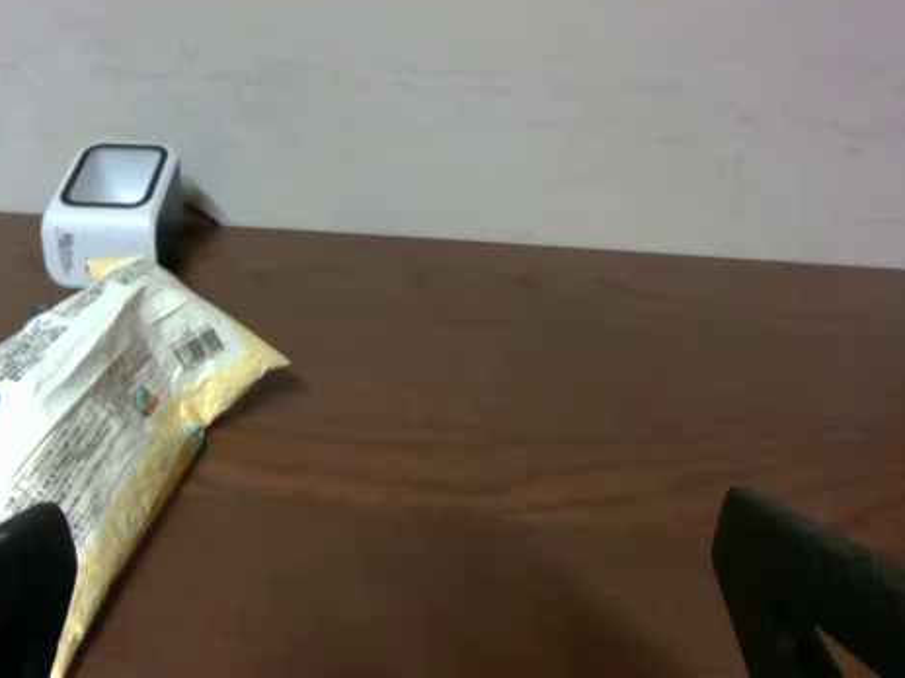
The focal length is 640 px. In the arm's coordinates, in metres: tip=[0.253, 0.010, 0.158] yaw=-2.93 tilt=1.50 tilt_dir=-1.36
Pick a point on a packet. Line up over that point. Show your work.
Packet: pixel (67, 421)
Going straight down, the gripper lands: below the image
Error right in the image ≈ -0.134 m
Error up in the image ≈ 0.152 m
Image right, in the arm's axes = (cos(yaw), sin(yaw)) = (cos(-2.93), sin(-2.93)) = (-0.978, -0.210)
Image up, in the arm's axes = (-sin(yaw), cos(yaw)) = (0.210, -0.978)
Move = error right × image right + error up × image up = -0.134 × (-0.978, -0.210) + 0.152 × (0.210, -0.978) = (0.163, -0.121) m
Target = tip + move = (0.253, 0.010) + (0.163, -0.121) = (0.416, -0.111) m
Distance to move = √(0.163² + (-0.121)²) = 0.203 m
Lined up already (within 0.02 m)? 0.203 ≥ 0.02, so no
